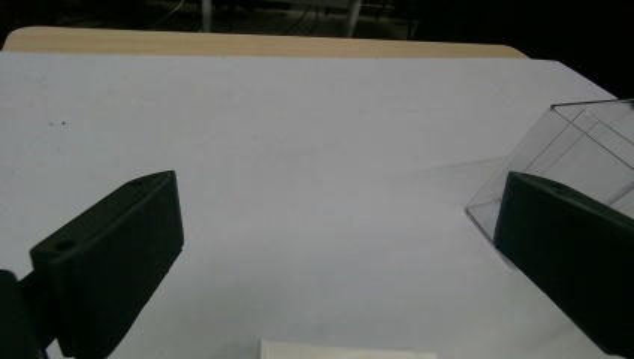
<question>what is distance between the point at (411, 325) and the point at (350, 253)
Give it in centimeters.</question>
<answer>5.7 cm</answer>
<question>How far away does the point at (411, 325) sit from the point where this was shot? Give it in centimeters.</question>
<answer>19.2 cm</answer>
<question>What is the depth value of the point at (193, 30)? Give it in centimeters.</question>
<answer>157.1 cm</answer>
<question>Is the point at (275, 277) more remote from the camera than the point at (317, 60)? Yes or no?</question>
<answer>No</answer>
